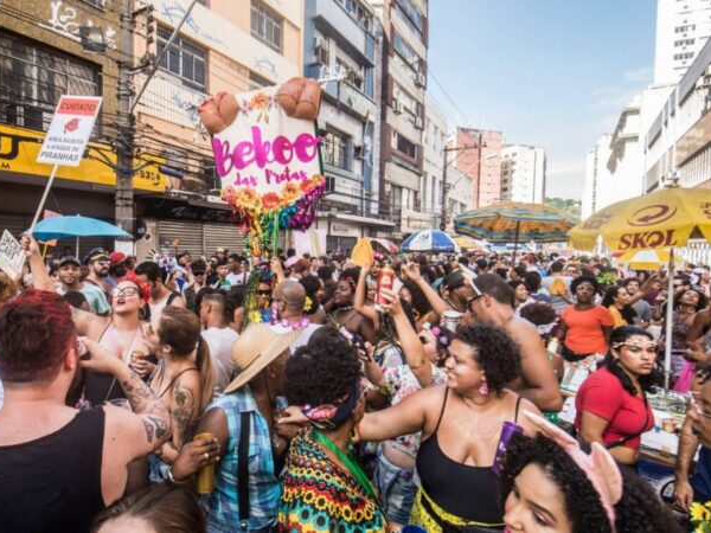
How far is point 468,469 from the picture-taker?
2198 mm

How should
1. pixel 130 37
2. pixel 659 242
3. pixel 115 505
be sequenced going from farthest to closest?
1. pixel 130 37
2. pixel 659 242
3. pixel 115 505

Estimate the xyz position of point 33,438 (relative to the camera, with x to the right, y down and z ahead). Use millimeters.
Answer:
(-1050, 563, 1503)

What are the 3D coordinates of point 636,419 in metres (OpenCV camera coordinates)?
(1.72, 0.94, 3.07)

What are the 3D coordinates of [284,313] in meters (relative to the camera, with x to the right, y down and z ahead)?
(-0.59, 0.39, 3.95)

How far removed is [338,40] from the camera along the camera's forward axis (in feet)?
90.2

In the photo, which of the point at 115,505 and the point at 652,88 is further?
the point at 652,88

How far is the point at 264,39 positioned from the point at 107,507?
23247 millimetres

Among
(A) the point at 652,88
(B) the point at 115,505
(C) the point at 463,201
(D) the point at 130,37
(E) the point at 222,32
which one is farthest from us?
(C) the point at 463,201

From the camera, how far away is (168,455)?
87.7 inches

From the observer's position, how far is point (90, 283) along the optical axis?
6.52m

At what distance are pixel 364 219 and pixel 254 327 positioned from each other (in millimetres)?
26988

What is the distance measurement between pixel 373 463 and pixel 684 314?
570 cm

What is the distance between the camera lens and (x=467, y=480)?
7.19 ft

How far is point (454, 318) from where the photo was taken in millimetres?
4991

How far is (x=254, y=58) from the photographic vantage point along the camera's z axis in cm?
2057

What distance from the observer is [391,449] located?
10.1ft

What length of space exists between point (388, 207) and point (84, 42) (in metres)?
26.7

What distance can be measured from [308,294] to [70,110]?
3194 millimetres

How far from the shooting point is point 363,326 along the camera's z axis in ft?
15.8

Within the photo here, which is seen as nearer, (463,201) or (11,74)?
(11,74)

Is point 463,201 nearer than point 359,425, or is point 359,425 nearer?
point 359,425

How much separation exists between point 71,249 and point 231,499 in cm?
1402
